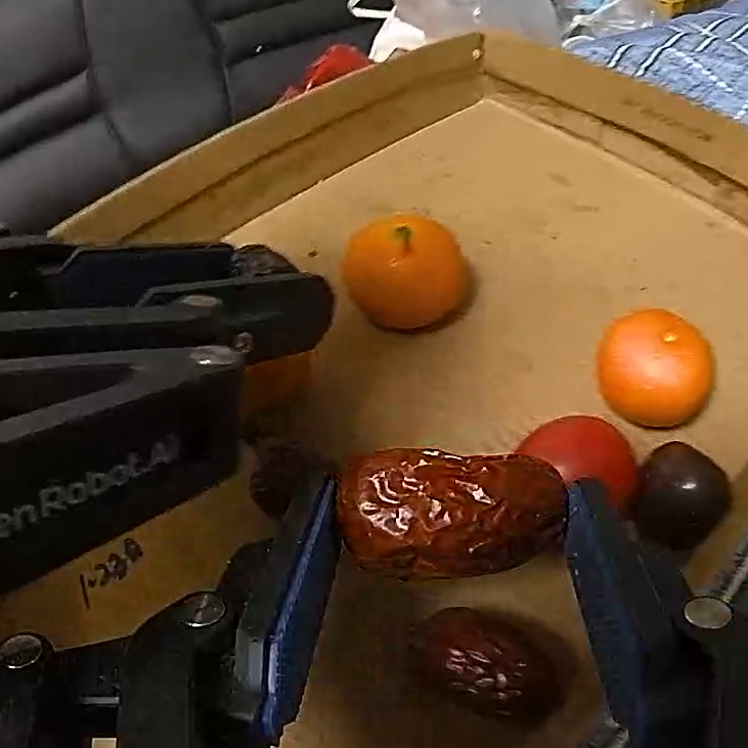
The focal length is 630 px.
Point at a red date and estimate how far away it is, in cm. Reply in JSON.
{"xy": [452, 514], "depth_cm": 10.9}
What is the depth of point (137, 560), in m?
0.146
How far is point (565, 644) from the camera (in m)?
0.128
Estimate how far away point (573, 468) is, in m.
0.136
